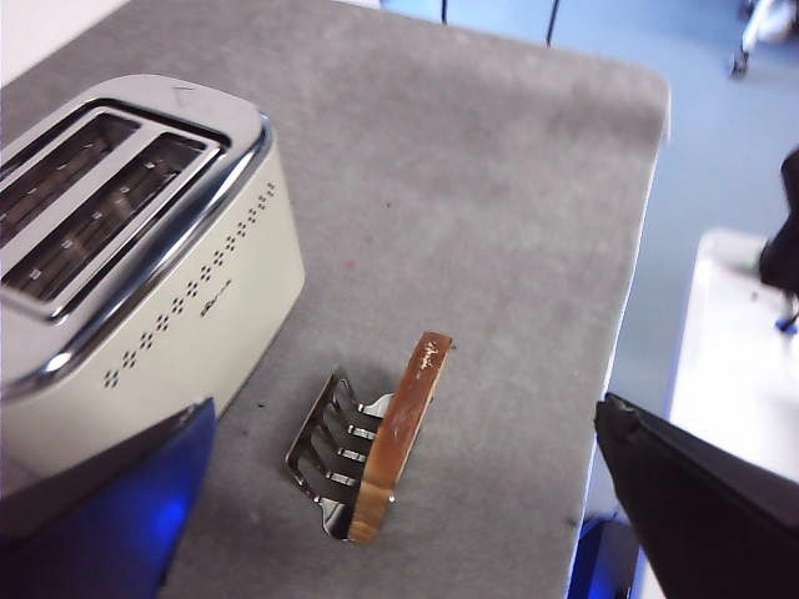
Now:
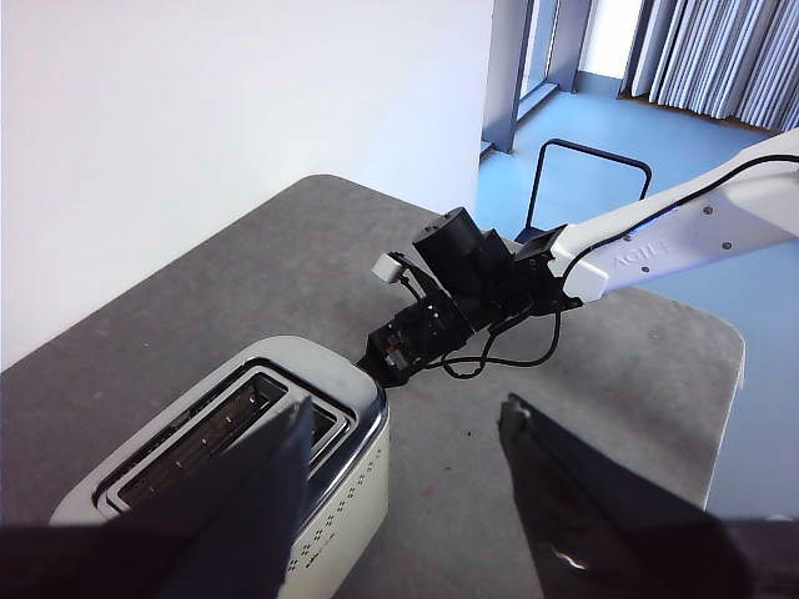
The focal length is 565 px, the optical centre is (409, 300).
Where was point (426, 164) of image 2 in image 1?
out of view
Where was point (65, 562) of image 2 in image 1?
on the gripper
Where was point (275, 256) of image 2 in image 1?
[138, 59]
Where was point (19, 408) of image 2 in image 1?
out of view
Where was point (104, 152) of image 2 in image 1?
out of view
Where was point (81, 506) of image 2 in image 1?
out of view
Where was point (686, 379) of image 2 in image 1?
[613, 125]
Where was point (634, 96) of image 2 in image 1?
out of view
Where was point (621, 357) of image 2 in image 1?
[544, 113]
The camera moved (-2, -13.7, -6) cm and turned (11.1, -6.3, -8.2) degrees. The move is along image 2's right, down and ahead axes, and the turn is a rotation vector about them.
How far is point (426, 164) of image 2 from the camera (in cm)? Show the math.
Match in image 1: out of view, so can't triangulate
Estimated depth ≈ 151.0 cm
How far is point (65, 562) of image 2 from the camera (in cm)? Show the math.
Match in image 1: it moves with the camera, so can't triangulate
Estimated depth ≈ 5.2 cm
